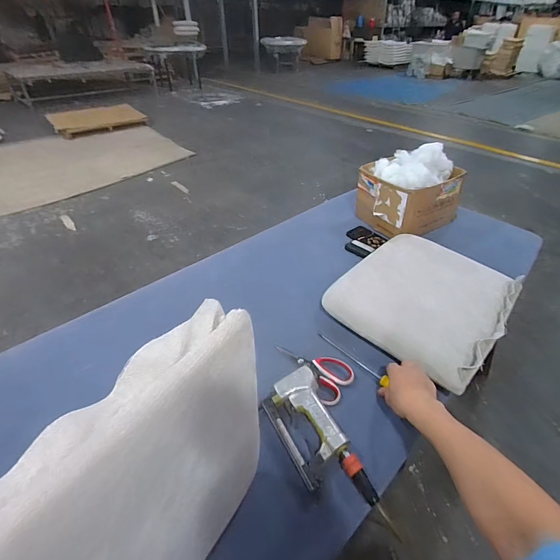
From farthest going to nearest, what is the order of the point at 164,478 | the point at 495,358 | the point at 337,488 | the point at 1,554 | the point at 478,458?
the point at 495,358 → the point at 337,488 → the point at 478,458 → the point at 164,478 → the point at 1,554

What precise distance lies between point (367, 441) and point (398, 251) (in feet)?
1.769

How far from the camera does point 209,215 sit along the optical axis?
2726 millimetres

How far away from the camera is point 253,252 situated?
1108mm

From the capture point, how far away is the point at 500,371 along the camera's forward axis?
1.424 metres

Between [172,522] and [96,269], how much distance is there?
2.142 metres

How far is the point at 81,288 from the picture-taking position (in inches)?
84.32

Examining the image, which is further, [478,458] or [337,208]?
[337,208]

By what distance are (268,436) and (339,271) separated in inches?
19.41

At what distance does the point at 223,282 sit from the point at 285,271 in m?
0.180

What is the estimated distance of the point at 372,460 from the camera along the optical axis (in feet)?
2.043

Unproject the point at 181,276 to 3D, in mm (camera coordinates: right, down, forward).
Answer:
(-280, -15, 1021)

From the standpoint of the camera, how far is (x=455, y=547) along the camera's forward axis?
112.2 centimetres

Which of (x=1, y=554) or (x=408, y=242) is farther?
(x=408, y=242)

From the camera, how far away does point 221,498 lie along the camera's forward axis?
19.24 inches

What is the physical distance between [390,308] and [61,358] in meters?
0.803

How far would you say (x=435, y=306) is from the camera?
76.9 centimetres

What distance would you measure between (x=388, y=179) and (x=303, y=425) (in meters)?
0.781

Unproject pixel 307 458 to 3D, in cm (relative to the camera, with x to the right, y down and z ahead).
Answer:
(5.1, 30.4, 62.0)

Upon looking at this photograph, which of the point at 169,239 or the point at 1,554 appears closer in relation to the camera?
the point at 1,554

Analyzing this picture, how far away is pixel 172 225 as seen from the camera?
267.2 centimetres

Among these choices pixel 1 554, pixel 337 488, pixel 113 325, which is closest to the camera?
pixel 1 554

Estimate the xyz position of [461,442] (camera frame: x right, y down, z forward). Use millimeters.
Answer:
(267, 234, 501)
